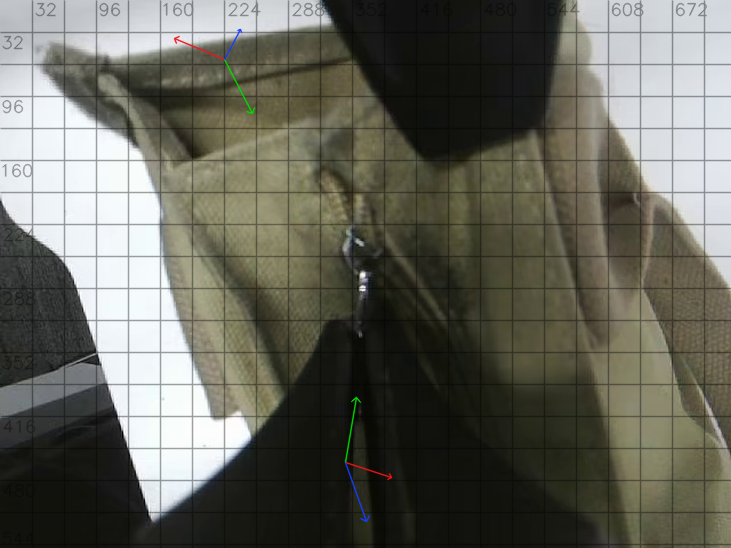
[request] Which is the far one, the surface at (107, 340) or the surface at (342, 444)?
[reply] The surface at (107, 340).
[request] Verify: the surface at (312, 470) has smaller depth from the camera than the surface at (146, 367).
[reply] Yes.
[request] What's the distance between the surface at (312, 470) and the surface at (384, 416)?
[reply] 0.7 in.
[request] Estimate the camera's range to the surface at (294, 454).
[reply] 2.9 in.
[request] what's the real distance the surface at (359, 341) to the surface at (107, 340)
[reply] 8.4 in.
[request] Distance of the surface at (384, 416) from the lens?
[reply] 3.3 in.
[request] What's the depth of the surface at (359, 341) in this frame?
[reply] 4.3 in.
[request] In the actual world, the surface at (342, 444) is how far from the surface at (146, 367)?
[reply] 8.9 in.
